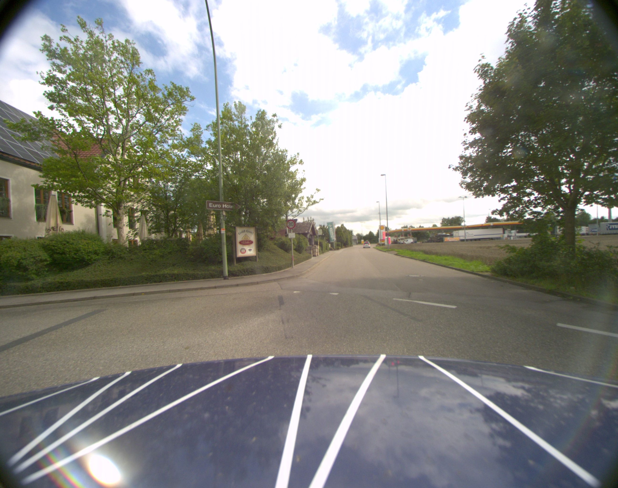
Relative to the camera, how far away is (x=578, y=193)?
6.03 m

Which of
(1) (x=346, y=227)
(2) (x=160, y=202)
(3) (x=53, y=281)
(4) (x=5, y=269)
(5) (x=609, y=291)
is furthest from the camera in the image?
(1) (x=346, y=227)

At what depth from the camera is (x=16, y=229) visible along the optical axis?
13408mm

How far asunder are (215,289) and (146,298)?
205 cm

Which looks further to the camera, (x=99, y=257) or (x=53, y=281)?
(x=99, y=257)

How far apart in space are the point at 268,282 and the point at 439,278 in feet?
25.8

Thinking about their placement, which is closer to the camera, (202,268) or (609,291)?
(609,291)

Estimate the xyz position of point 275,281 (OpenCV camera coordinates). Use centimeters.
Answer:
(-148, 151, 933)

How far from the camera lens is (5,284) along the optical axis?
23.3ft

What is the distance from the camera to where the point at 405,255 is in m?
23.1

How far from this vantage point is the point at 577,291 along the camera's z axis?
630 centimetres

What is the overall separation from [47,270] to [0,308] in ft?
5.62

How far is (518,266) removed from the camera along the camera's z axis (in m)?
8.17

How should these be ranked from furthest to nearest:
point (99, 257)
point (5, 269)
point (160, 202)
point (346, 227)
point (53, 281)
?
point (346, 227) > point (160, 202) > point (99, 257) > point (53, 281) > point (5, 269)

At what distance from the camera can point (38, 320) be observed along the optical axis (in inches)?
208

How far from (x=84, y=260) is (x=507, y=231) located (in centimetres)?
9203

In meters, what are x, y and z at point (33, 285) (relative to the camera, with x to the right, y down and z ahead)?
(-9.27, 1.30, 7.26)

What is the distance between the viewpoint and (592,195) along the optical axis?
585 centimetres

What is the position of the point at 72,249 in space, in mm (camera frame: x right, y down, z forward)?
(-8426, 106, 7700)

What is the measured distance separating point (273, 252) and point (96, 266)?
308 inches

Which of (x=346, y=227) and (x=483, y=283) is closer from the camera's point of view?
(x=483, y=283)

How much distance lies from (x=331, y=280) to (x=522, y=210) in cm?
827

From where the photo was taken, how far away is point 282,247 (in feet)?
49.9
